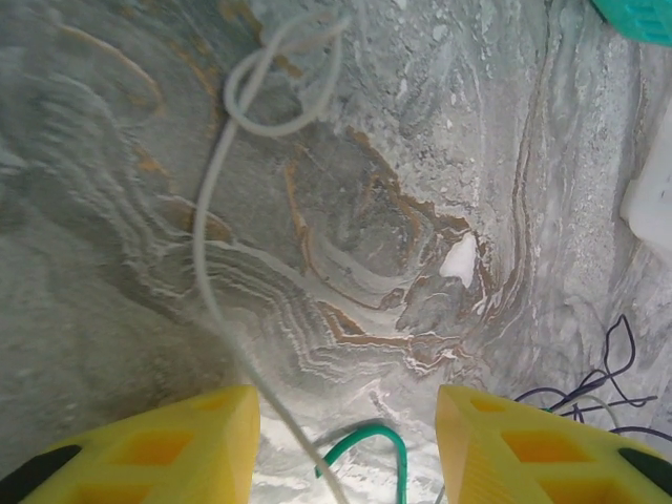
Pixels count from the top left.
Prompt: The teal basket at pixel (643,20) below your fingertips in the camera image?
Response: No.

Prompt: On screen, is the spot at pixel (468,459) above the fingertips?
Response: No.

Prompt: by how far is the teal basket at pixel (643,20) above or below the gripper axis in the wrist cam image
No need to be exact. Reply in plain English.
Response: In the gripper's frame, the teal basket at pixel (643,20) sits relative to its pointing line, up or down, at 0.08 meters up.

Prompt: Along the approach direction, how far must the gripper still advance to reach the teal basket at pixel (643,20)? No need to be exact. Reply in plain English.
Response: The forward distance from the fingertips along the gripper's axis to the teal basket at pixel (643,20) is 0.10 meters.

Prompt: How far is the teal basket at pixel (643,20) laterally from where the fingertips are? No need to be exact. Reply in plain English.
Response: Laterally, the teal basket at pixel (643,20) lies away from the gripper tips by 0.10 meters right.

